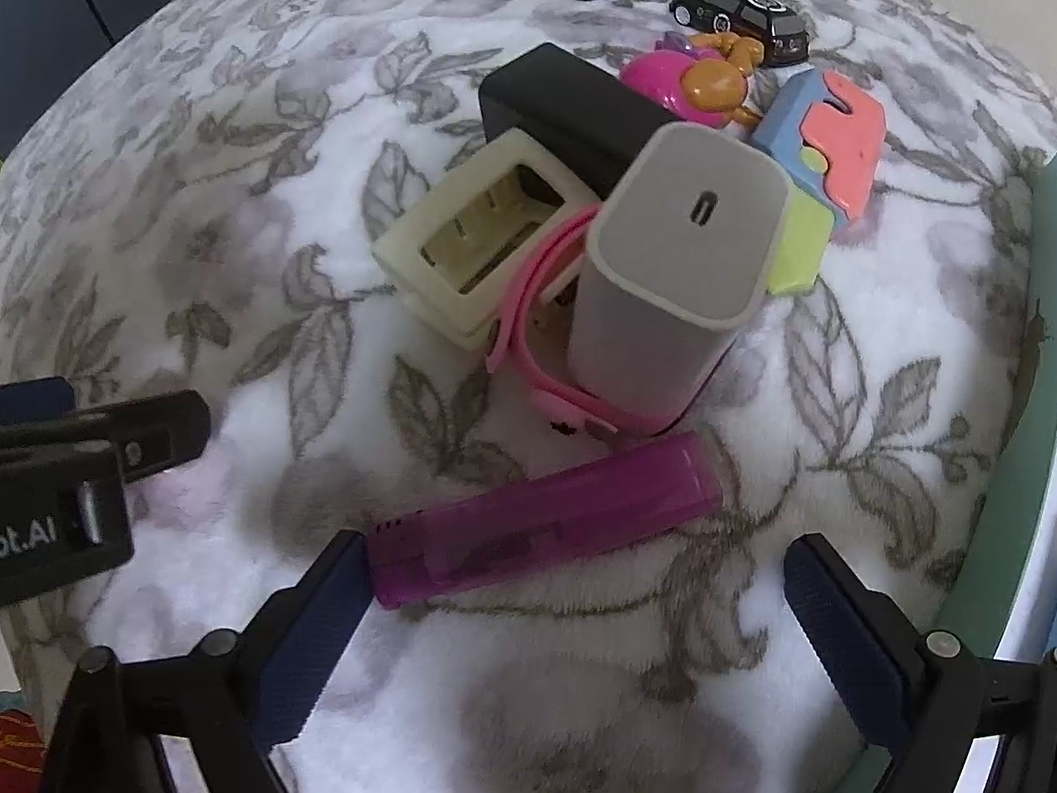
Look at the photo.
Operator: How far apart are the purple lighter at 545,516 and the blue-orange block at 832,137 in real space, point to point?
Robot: 14.3 cm
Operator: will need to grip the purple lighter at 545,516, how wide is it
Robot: 1.9 cm
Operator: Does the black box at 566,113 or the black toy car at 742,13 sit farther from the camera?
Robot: the black toy car
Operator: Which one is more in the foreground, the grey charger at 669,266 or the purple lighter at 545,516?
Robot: the grey charger
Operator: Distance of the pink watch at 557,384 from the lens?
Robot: 10.4 cm
